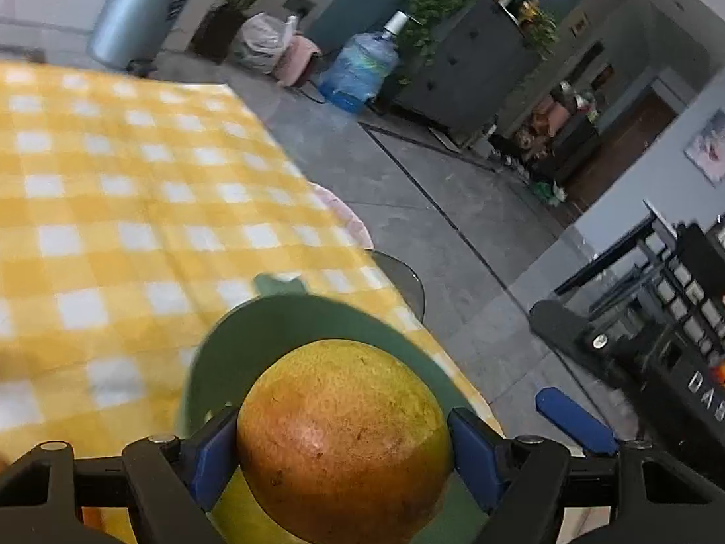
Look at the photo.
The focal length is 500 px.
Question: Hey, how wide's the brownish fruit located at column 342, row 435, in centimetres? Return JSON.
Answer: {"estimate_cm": 5.7}

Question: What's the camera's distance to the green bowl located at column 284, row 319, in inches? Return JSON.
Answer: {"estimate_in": 10.4}

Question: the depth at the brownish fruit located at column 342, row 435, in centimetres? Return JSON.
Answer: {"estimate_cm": 11.3}

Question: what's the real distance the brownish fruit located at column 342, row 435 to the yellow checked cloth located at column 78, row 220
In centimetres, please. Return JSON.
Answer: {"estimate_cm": 28.2}

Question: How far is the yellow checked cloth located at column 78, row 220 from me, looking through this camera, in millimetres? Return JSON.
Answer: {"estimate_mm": 305}

